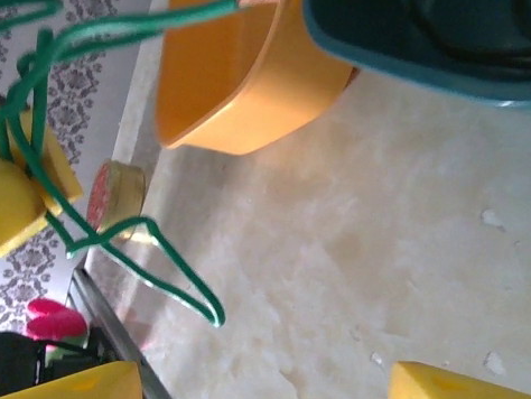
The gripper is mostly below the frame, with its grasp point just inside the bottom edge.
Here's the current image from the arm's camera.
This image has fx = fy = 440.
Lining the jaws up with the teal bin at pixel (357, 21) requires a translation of 0.042 m right and 0.066 m up.
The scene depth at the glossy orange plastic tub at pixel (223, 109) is 0.236 m.
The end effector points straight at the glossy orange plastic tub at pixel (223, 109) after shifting 0.021 m left and 0.022 m up.
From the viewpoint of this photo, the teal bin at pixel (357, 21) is 0.195 m away.
